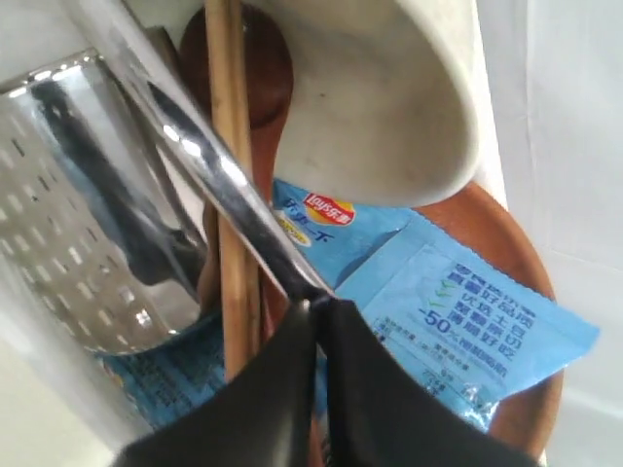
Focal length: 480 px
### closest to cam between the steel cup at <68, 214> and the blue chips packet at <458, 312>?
the steel cup

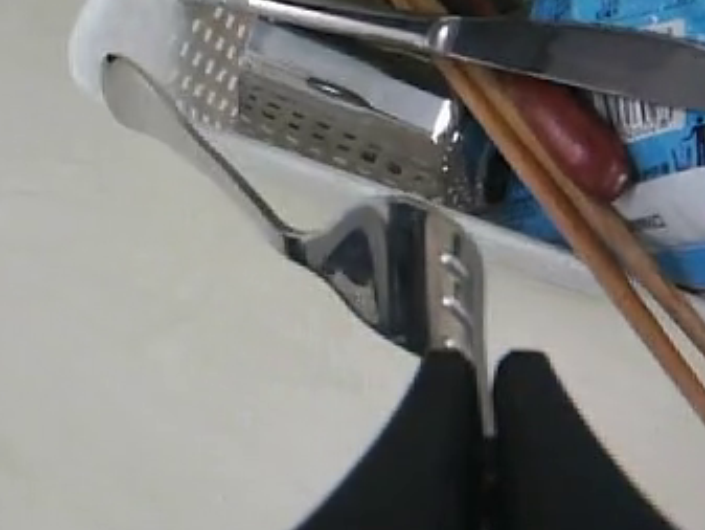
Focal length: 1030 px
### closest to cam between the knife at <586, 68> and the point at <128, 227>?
the knife at <586, 68>

